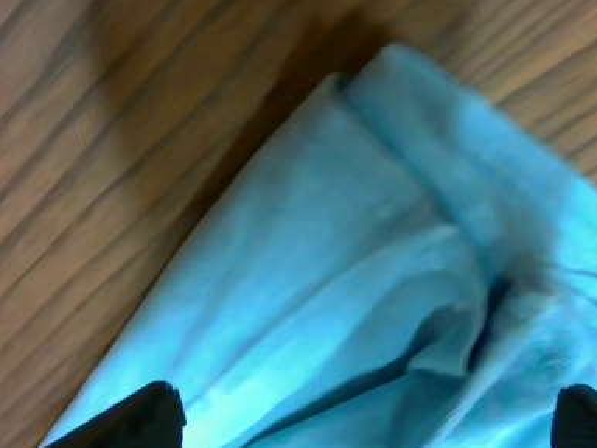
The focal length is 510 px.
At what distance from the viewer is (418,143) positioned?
13.3 cm

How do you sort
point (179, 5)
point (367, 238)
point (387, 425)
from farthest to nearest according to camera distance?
point (387, 425), point (367, 238), point (179, 5)

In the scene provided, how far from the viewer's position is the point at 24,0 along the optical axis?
0.12m

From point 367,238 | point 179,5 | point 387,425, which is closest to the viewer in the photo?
point 179,5

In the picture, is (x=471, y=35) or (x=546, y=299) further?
(x=546, y=299)

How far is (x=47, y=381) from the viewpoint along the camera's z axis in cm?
17.9

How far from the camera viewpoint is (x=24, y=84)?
129 millimetres

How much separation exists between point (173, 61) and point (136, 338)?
8.5cm

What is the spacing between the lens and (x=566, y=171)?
141mm

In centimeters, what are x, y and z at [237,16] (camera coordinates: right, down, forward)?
(-1.4, -4.9, 12.1)

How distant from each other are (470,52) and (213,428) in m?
0.14

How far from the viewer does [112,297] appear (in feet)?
0.53

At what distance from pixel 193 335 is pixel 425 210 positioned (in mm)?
79

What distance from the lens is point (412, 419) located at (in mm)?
164

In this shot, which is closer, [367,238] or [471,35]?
[471,35]

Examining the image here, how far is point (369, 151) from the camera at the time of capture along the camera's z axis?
13.2cm

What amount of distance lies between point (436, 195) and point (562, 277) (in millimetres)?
60

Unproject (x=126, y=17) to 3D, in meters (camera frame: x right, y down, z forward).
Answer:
(-0.039, -0.047, 0.121)

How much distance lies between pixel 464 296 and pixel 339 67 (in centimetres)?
7.9

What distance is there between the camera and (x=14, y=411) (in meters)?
0.18

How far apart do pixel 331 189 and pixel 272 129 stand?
22 millimetres

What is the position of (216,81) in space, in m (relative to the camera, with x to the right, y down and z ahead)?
(-0.020, -0.035, 0.129)

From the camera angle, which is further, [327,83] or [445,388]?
[445,388]
